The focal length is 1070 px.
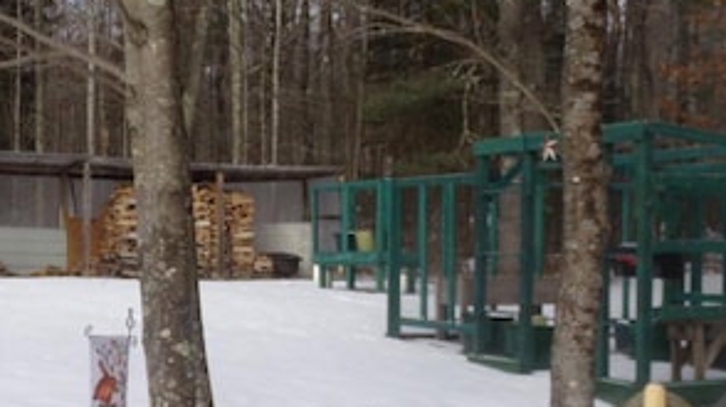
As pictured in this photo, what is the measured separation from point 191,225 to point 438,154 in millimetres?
18244

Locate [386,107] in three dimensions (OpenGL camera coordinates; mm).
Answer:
(449, 1957, -22030)

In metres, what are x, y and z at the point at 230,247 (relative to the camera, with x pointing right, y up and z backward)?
(-2.54, -0.85, -20.36)

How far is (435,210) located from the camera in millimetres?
27203

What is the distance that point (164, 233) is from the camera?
517 centimetres

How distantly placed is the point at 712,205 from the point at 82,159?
1841 cm

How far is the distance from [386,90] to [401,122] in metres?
1.54

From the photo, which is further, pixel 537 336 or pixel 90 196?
pixel 90 196

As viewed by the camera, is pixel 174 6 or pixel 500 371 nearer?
pixel 174 6

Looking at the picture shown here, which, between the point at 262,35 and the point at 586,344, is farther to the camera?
the point at 262,35

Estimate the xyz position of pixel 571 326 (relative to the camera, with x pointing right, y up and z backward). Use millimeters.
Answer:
(835, -502, -4451)

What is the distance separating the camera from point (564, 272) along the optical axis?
4497 millimetres

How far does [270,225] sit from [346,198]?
13.9ft

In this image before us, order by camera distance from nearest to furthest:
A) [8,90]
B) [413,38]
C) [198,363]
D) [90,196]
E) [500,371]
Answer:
[198,363]
[500,371]
[90,196]
[413,38]
[8,90]

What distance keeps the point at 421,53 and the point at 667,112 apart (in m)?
5.96

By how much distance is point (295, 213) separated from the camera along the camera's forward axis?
2231cm

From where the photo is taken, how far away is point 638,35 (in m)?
27.4

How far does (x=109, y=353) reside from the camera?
512cm

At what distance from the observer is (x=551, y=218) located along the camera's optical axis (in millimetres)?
23945

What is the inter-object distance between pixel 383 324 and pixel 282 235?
892 cm

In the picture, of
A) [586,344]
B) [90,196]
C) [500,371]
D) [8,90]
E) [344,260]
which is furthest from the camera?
[8,90]

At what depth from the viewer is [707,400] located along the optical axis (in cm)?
888

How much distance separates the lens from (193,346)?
522cm
